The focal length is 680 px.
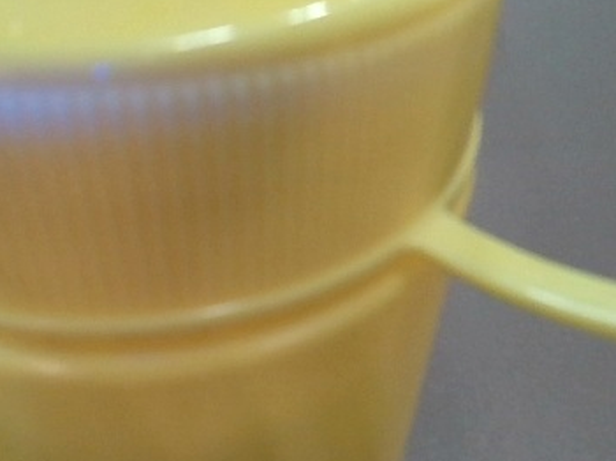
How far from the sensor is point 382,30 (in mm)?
69

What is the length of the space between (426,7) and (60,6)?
3.9 cm

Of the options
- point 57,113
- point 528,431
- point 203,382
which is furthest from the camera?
point 528,431

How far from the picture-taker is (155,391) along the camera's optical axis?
0.074 meters

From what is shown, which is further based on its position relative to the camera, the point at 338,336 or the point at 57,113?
the point at 338,336

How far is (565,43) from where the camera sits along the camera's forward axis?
37.2 centimetres

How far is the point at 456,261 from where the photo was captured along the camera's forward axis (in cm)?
8.5

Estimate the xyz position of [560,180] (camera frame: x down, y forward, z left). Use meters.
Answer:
(-0.021, 0.290, -0.105)

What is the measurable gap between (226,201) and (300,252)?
1.2 cm

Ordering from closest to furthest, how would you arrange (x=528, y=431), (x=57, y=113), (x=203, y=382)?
(x=57, y=113), (x=203, y=382), (x=528, y=431)

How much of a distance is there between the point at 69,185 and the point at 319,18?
1.12 inches

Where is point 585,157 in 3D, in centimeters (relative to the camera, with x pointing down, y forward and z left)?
(-3.2, 30.1, -11.9)

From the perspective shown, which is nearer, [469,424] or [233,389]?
[233,389]

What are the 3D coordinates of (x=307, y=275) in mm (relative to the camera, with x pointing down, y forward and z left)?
(5, 75, 0)

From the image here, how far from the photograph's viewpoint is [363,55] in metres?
0.067

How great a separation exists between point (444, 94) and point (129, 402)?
199 millimetres

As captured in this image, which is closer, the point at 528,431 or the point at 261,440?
the point at 261,440

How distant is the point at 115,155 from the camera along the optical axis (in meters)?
0.058

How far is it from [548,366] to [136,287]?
0.184m

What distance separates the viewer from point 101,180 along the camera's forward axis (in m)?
0.060

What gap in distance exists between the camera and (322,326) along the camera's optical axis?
0.263 feet

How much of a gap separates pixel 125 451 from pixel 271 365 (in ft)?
0.064

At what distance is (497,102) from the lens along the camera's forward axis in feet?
1.099
